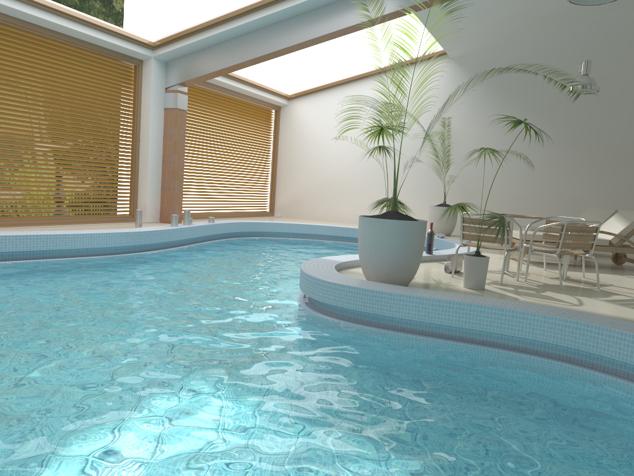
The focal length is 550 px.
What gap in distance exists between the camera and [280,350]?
12.7ft

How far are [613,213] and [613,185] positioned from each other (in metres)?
2.51

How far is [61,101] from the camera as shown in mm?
9016

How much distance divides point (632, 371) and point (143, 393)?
10.4 feet

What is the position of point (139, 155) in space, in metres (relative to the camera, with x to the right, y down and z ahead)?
(-3.33, -1.56, 10.37)

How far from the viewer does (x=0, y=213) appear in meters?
8.21

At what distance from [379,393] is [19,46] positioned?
798 cm

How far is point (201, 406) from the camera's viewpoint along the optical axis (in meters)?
2.82

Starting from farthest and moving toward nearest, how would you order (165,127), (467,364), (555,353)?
(165,127), (555,353), (467,364)

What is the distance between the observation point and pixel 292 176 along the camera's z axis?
15.0 meters

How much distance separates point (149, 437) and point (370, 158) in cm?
1217

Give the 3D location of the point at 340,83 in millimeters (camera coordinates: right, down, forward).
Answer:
(607, -3972, 14200)

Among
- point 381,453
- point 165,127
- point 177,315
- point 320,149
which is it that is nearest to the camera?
point 381,453

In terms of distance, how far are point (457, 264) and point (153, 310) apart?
354 cm

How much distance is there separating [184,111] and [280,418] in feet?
29.1

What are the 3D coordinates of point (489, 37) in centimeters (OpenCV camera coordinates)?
(376, -436, 1200)

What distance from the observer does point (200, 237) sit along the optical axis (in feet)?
33.1

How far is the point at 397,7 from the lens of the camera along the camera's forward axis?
8554 millimetres

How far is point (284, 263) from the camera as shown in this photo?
8.13 m

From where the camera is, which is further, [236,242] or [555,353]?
[236,242]

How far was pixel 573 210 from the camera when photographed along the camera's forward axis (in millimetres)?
12183

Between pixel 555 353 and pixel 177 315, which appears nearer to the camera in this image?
pixel 555 353
